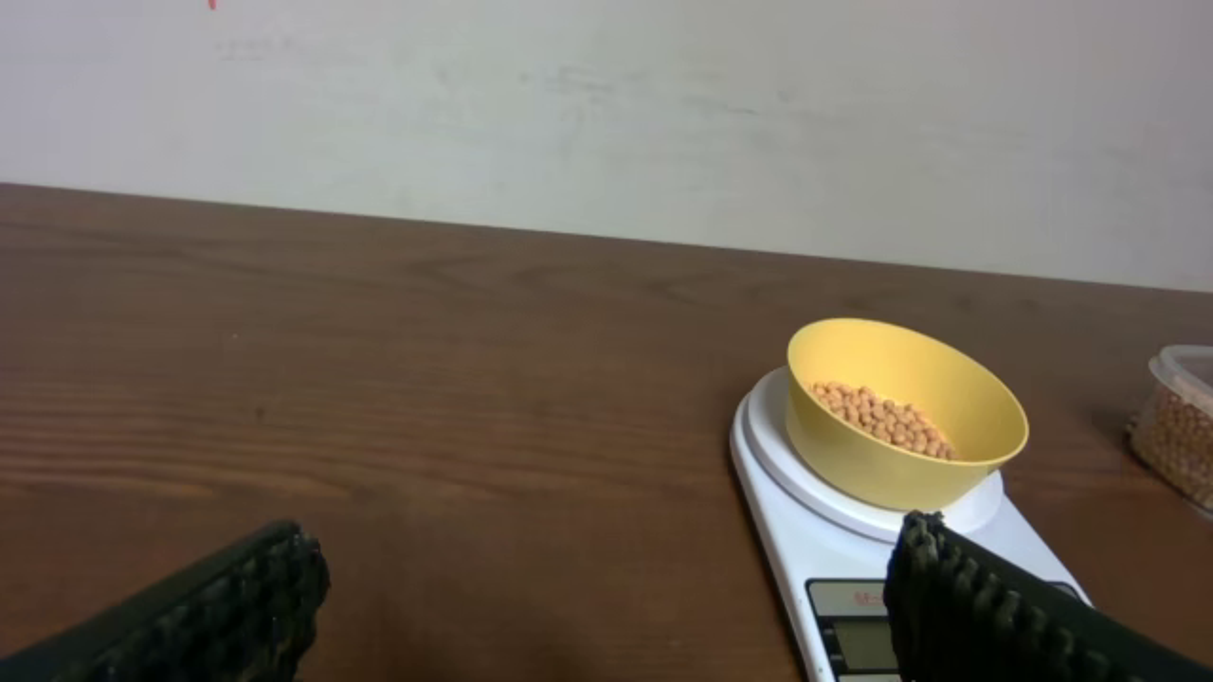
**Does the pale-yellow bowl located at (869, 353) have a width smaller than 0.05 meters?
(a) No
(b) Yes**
(a) No

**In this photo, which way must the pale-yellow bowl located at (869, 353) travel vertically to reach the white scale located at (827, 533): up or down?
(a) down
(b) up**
(a) down

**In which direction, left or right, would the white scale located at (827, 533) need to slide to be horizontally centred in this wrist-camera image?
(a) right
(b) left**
(b) left

